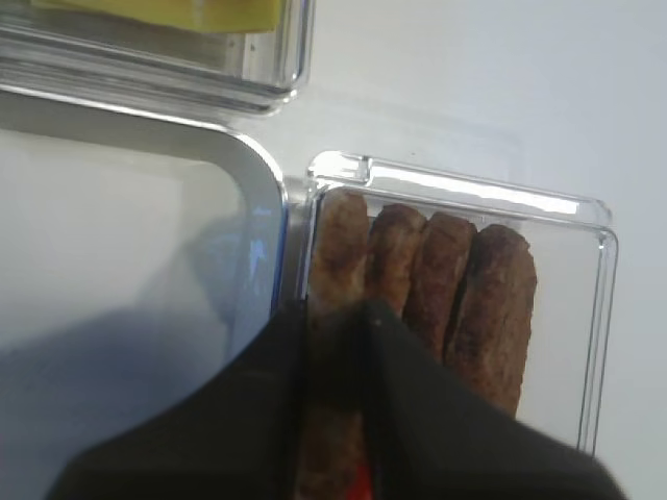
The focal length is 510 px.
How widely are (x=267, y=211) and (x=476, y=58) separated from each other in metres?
0.129

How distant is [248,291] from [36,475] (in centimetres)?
9.7

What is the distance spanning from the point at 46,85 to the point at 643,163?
0.294 m

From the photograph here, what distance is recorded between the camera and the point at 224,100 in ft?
0.516

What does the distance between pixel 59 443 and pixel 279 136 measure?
0.457 ft

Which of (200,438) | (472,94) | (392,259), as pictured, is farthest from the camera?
(472,94)

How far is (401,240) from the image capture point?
168 mm

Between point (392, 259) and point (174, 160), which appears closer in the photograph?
point (392, 259)

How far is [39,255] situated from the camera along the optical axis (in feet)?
0.585

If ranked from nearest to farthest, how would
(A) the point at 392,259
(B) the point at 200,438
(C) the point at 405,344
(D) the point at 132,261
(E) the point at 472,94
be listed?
(B) the point at 200,438 < (C) the point at 405,344 < (A) the point at 392,259 < (D) the point at 132,261 < (E) the point at 472,94

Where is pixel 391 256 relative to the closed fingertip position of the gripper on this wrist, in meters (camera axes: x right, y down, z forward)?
(0.018, -0.018, 0.043)

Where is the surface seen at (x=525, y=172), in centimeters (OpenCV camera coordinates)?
(9.6, -3.1, 25.8)

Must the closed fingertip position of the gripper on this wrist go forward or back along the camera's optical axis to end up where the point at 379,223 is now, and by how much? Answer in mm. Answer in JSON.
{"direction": "forward", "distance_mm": 47}

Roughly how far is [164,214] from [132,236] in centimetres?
1.4

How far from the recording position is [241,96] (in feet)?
0.492

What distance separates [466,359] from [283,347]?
10.2 cm

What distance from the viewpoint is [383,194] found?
179 millimetres

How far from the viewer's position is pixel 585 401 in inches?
10.99

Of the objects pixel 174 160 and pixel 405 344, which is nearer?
pixel 405 344

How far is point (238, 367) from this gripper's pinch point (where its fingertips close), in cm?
4.1

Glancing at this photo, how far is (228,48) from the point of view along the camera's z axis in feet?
0.641

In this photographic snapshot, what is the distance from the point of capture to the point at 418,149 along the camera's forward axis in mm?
234

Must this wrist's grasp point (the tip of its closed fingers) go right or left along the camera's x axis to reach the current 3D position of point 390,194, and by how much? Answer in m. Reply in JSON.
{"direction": "right", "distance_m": 0.020}

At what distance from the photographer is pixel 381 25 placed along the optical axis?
0.740ft

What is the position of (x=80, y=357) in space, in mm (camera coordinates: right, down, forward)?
(-92, 44, 184)

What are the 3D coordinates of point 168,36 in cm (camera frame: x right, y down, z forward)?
(-6.1, -7.2, 18.6)
